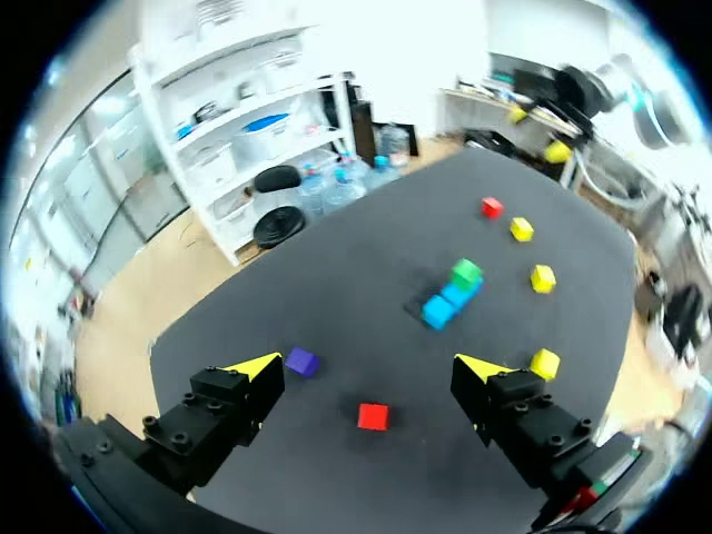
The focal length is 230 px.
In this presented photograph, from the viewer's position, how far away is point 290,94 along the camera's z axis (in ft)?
3.45

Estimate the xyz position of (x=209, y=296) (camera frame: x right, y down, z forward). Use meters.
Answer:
(-0.328, 0.051, 0.408)

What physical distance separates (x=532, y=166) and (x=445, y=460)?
3.02m

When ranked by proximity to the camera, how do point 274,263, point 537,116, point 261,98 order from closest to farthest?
point 274,263, point 261,98, point 537,116

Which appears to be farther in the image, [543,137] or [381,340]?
[543,137]

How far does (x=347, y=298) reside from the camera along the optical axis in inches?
14.60

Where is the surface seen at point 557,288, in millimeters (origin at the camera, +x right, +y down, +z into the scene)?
(346, 30, 320)

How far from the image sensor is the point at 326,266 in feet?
1.37

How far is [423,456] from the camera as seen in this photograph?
0.694 feet

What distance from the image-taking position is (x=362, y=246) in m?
0.44

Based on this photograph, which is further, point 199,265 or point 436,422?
point 199,265

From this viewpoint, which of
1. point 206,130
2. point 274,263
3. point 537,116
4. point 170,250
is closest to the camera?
point 274,263

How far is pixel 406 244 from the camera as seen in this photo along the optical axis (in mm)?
429

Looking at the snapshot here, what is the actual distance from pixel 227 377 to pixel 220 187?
1466mm

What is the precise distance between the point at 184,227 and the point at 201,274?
1089 mm

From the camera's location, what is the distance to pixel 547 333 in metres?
0.28

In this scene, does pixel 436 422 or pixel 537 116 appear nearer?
pixel 436 422

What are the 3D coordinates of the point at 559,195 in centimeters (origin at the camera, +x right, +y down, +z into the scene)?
(56.9, -22.7, 49.2)

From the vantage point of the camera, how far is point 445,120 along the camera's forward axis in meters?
2.40

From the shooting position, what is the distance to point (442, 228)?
0.44m

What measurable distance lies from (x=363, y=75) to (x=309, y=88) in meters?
0.92

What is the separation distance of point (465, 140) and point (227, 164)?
2.31 meters

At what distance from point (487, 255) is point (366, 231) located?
0.785ft
